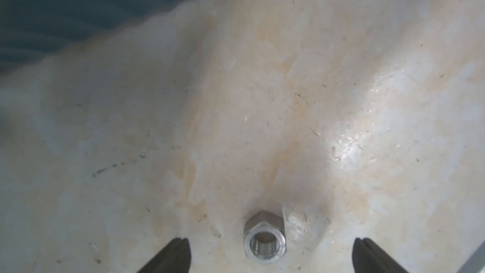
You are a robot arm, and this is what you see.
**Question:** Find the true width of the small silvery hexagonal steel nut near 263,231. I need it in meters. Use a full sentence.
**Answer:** A gripper closing on the small silvery hexagonal steel nut near 263,231 needs an opening of about 0.022m.

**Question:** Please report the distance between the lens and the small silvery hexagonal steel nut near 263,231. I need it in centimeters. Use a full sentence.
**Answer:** The z-distance from the camera to the small silvery hexagonal steel nut near 263,231 is 10.6cm.

